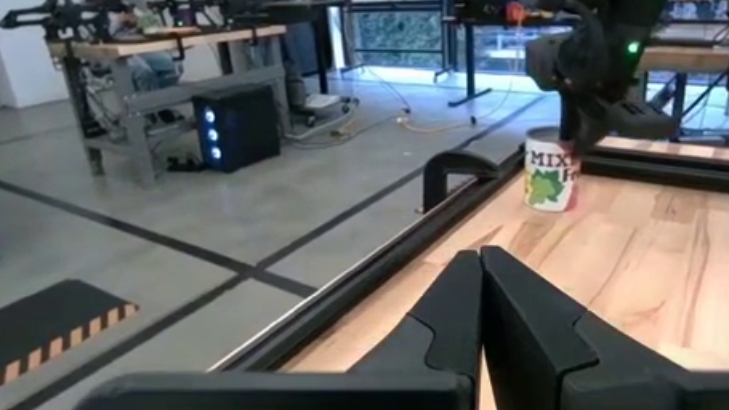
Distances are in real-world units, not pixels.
How far is the point at (21,104) located from the point at (579,244)? A rough figure will do.
607 centimetres
What's the distance from my viewpoint to the point at (148,79)? A rough figure will do.
370 centimetres
Tell me which of the point at (281,151) and the point at (12,120) is more distant from the lens.
the point at (12,120)
How far is the point at (220,18) to the point at (281,236)? A rough figure will do.
209 centimetres
is the point at (281,236) further away than 500 centimetres from cam
no
